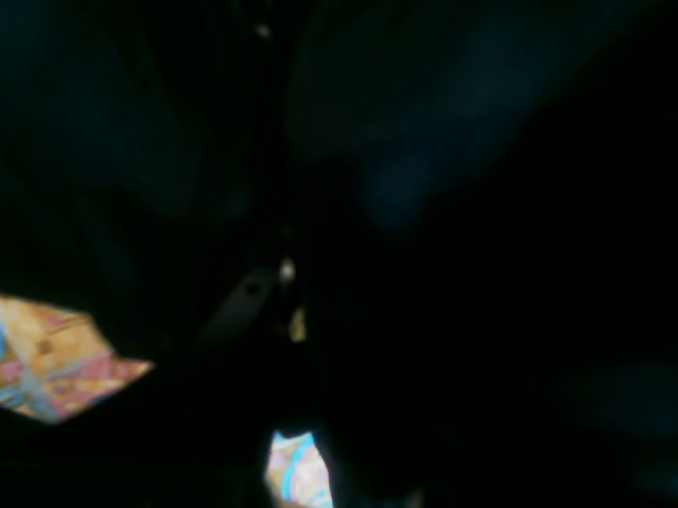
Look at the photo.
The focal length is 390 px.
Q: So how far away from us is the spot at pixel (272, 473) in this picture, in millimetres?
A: Seen from the camera, the spot at pixel (272, 473) lies at a depth of 223mm.
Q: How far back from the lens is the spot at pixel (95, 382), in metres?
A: The distance between the lens and the spot at pixel (95, 382) is 0.208m.
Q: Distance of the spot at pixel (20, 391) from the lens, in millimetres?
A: The camera is separated from the spot at pixel (20, 391) by 208mm.
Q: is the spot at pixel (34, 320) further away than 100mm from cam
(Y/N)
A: Y
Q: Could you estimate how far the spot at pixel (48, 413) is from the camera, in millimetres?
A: The z-distance from the camera to the spot at pixel (48, 413) is 212mm.
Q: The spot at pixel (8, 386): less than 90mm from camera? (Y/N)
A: N
